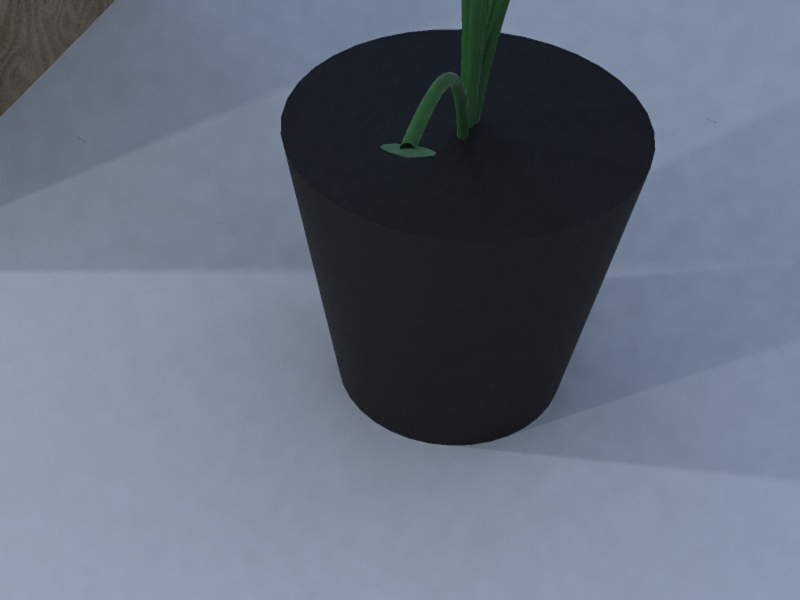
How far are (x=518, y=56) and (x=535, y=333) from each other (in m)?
0.10

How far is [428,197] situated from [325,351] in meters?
0.12

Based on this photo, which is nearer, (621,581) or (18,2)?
(621,581)

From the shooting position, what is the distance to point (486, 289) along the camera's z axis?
0.38 m

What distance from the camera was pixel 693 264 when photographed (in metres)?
0.54

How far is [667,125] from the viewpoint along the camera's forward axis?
0.61 metres

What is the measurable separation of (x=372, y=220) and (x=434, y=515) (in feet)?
0.38

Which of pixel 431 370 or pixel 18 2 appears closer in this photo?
pixel 431 370

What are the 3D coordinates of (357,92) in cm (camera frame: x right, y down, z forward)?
(-1.5, -7.1, 42.5)

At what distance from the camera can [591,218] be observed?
376 mm

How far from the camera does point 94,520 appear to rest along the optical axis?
1.394ft

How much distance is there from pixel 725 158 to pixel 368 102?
0.24 m

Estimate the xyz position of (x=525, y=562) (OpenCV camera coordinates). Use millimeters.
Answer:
(42, 88, 417)

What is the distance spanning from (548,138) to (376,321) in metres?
0.08

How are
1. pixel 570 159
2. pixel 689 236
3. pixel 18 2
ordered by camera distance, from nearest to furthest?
pixel 570 159
pixel 689 236
pixel 18 2

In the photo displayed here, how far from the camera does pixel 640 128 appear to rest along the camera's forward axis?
16.26 inches

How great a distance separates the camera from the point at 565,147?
0.40 meters

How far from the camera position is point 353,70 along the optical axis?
0.43m

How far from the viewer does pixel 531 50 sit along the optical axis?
1.471 ft

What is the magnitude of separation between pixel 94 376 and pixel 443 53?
18.0 cm

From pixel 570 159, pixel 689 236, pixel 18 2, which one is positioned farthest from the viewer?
pixel 18 2

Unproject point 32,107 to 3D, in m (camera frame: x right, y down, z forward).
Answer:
(-0.181, -0.095, 0.611)
